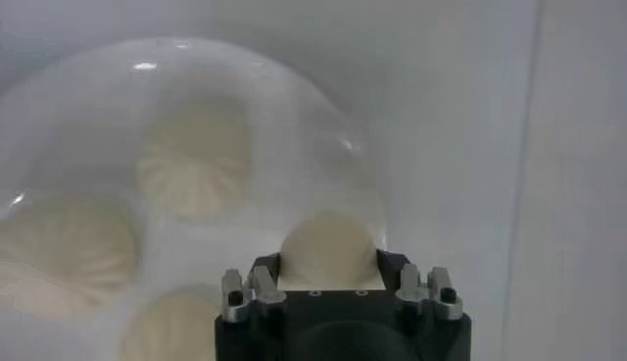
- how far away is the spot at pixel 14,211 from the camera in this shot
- 213 millimeters
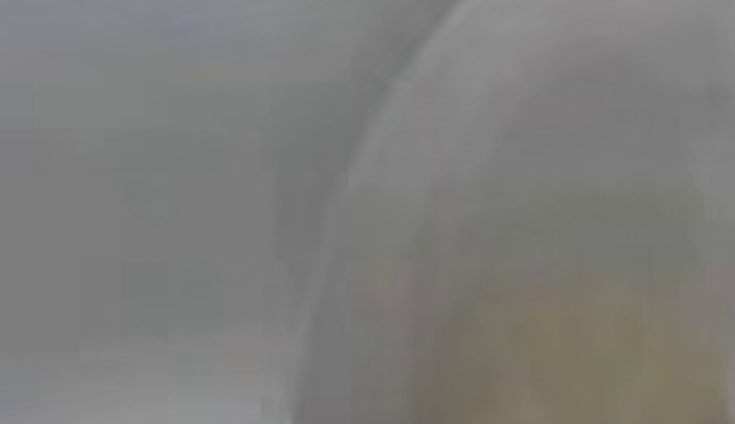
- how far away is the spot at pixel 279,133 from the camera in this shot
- 240 millimeters
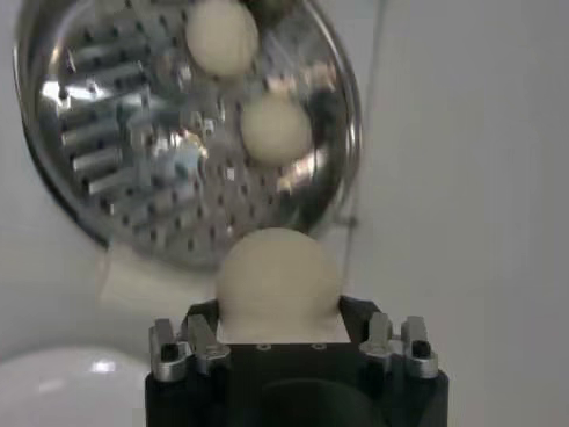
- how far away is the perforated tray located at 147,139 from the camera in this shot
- 347 millimeters
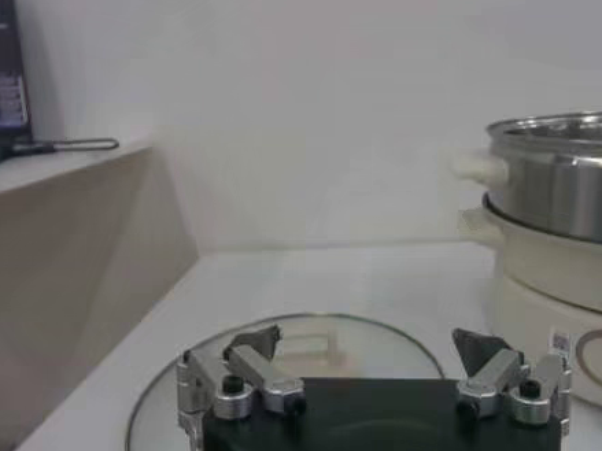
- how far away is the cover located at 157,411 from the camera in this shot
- 431 millimeters
